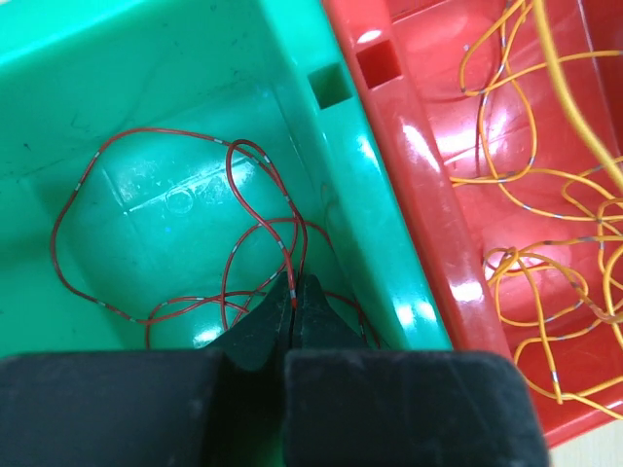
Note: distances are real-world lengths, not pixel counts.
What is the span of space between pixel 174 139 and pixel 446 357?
0.133 meters

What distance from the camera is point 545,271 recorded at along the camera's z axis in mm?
156

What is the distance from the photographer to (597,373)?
0.132 m

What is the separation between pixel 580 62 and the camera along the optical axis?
14.4 centimetres

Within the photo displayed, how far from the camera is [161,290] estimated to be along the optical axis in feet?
0.490

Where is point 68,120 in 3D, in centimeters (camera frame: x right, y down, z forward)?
(-6.5, -3.1, 9.9)

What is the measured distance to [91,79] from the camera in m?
0.082

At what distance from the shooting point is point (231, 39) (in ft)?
0.296

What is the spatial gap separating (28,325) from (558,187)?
0.631ft

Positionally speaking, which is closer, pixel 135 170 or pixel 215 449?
pixel 215 449

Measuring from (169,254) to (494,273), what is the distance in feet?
0.418

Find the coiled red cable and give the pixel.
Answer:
(277, 227)

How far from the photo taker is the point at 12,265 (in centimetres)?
11.9

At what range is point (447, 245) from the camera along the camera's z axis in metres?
0.075

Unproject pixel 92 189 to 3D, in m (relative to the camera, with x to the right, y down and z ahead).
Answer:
(-0.082, -0.019, 0.141)

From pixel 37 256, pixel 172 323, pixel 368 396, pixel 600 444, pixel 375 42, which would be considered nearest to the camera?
pixel 368 396

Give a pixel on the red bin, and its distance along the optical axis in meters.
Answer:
[409,165], 0.072 meters

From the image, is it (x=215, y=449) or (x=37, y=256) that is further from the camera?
(x=37, y=256)

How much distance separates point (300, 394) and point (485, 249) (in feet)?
0.460
